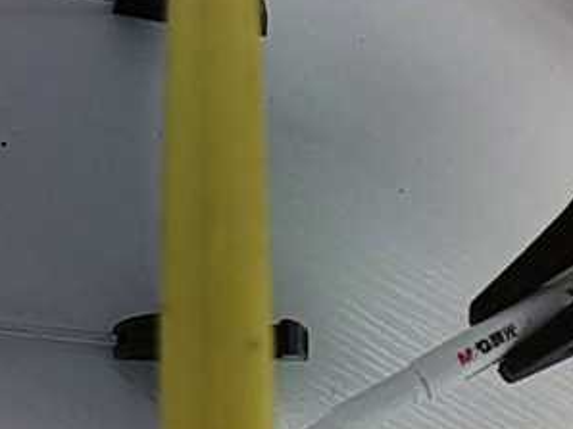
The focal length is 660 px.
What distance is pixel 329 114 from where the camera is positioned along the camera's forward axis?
319 mm

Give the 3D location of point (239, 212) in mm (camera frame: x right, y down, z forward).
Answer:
(-4, 0, 62)

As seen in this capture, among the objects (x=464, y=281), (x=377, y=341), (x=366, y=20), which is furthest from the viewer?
(x=366, y=20)

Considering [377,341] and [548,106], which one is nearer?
[377,341]

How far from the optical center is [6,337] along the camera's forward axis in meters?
0.219

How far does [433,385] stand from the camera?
0.138 meters

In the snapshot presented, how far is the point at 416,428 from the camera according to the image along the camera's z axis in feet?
0.910

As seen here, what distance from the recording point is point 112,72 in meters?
0.275

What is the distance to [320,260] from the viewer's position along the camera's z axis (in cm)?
28.7

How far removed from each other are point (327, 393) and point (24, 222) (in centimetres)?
14.1

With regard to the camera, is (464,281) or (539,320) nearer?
(539,320)

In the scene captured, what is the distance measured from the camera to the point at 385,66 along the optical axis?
0.348m

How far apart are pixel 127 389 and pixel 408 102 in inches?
8.21

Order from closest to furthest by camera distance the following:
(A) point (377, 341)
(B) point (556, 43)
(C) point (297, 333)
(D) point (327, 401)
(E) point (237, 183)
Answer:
(E) point (237, 183) < (C) point (297, 333) < (D) point (327, 401) < (A) point (377, 341) < (B) point (556, 43)

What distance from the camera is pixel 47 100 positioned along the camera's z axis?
0.258m

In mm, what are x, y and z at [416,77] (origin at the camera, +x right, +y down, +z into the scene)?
(73, -75, 354)

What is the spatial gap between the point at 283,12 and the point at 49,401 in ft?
0.729

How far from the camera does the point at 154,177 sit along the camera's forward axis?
0.267 meters

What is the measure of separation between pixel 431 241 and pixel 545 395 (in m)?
0.103

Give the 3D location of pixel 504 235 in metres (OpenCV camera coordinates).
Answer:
(0.118, 0.012, 0.341)

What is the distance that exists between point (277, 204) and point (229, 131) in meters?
0.224

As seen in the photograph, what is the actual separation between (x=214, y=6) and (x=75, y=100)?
21.3cm

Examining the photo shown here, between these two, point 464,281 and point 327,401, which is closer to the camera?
point 327,401
